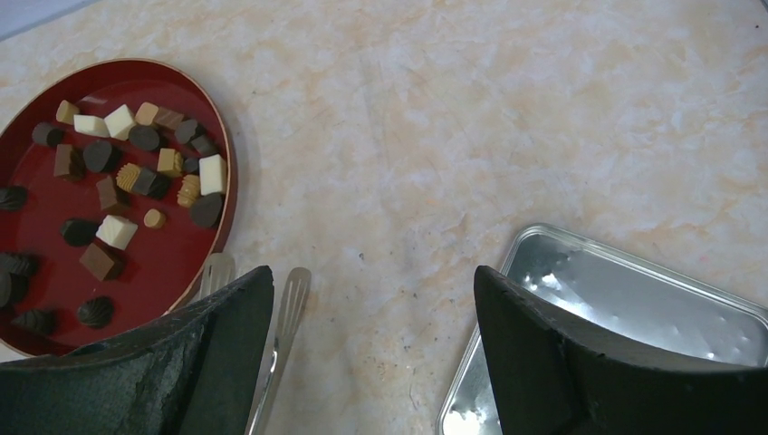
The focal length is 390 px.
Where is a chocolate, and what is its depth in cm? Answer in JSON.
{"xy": [206, 208], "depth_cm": 35.2}
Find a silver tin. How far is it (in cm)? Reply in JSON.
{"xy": [647, 303], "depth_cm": 28.3}
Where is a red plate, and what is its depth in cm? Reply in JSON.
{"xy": [167, 253], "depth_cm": 37.0}
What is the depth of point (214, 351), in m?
0.093
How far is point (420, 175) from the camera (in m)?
0.342
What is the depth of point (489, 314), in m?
0.129
